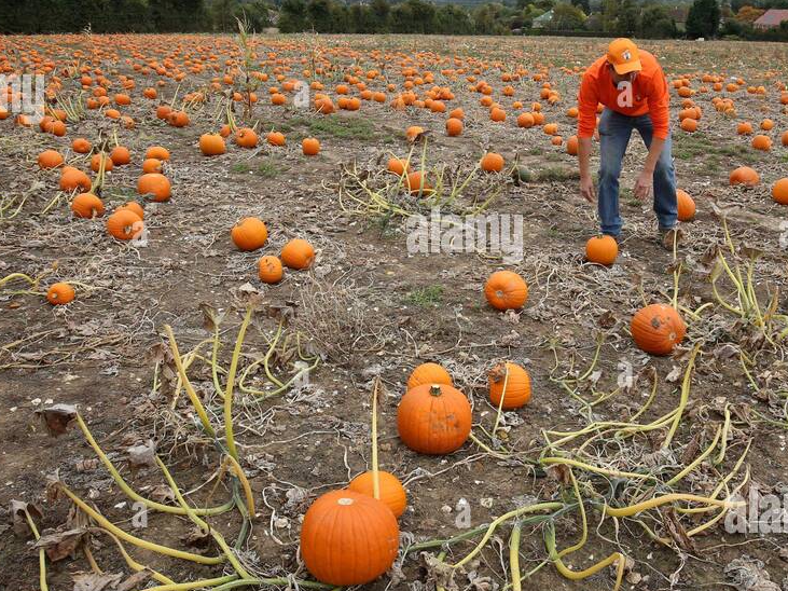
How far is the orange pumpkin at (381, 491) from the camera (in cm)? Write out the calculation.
Opposite edges: (352, 479), (404, 511)
True size ≈ 28.6 cm
Size in the image = sqrt((404 - 352)^2 + (511 - 479)^2) = 61 px
Focal length ≈ 660 px
Distance = focal length * true size / size in the image = 660 * 28.6 / 61 = 309.4 cm
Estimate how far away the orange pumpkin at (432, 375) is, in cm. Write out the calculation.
Opposite edges: (405, 384), (452, 379)
True size ≈ 27.3 cm
Size in the image = sqrt((452 - 405)^2 + (384 - 379)^2) = 47 px
Distance = focal length * true size / size in the image = 660 * 27.3 / 47 = 383.4 cm
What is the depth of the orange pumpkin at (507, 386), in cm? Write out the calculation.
Opposite edges: (510, 361), (510, 410)
True size ≈ 29.5 cm
Size in the image = 410 - 361 = 49 px
Distance = focal length * true size / size in the image = 660 * 29.5 / 49 = 397.3 cm
